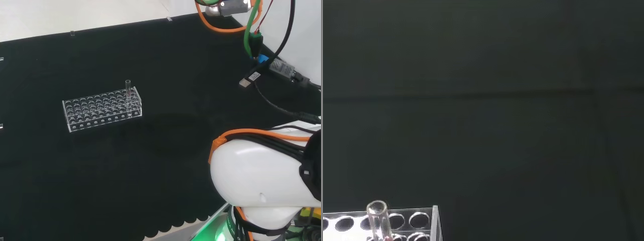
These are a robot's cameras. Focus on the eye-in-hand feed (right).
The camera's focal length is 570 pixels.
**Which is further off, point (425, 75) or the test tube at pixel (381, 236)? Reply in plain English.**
Of point (425, 75) and the test tube at pixel (381, 236), the more remote from the camera is point (425, 75).

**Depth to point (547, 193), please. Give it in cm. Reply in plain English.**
Along the camera's viewing axis, point (547, 193) is 66 cm out.

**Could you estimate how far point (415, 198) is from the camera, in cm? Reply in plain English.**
Point (415, 198) appears at a camera distance of 66 cm.

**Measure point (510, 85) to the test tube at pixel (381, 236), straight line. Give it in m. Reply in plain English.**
A straight line from point (510, 85) to the test tube at pixel (381, 236) would be 0.38 m long.

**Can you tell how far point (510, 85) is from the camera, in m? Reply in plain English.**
Along the camera's viewing axis, point (510, 85) is 0.81 m out.

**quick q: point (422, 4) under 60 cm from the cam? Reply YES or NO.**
NO

